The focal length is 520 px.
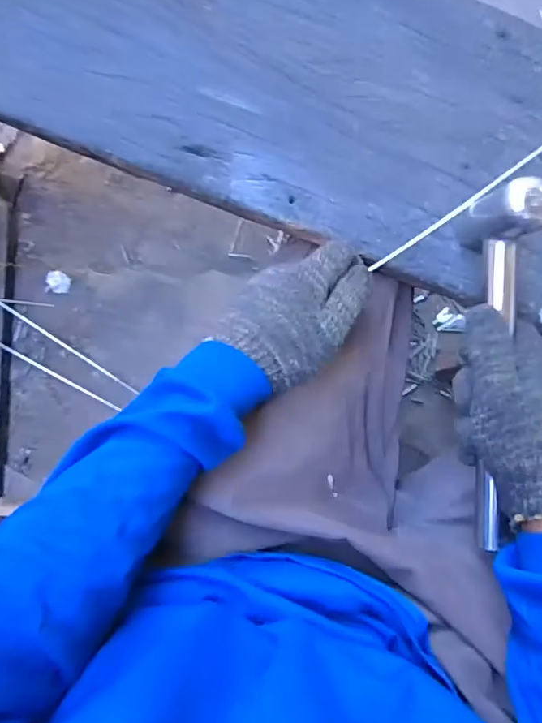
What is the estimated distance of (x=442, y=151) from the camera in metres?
0.41

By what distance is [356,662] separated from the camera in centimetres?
33.0

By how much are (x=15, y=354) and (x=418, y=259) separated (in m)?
0.65

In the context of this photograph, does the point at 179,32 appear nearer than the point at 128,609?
No

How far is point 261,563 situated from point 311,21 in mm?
424

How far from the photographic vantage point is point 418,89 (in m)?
0.41

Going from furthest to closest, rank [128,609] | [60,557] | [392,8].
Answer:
[392,8], [128,609], [60,557]

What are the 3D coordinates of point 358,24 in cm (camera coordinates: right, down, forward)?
(7.3, -28.3, 41.1)

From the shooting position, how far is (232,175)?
41.8 cm

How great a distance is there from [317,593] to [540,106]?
0.43m

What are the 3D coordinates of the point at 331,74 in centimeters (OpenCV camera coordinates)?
(5.1, -24.0, 41.4)

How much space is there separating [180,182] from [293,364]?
7.11 inches

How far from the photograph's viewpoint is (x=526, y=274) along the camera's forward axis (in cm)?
41.7

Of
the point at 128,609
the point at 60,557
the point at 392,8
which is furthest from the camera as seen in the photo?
the point at 392,8

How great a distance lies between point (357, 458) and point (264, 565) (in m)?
0.14

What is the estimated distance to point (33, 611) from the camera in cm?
29.3

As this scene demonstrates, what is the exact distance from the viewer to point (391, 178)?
0.42m

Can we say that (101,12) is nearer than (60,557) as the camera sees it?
No

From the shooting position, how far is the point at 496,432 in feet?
1.11

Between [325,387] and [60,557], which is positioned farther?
[325,387]

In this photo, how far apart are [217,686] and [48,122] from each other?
1.330ft

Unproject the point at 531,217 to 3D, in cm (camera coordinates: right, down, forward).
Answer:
(17.3, -9.6, 32.5)

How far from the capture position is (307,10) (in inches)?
16.18
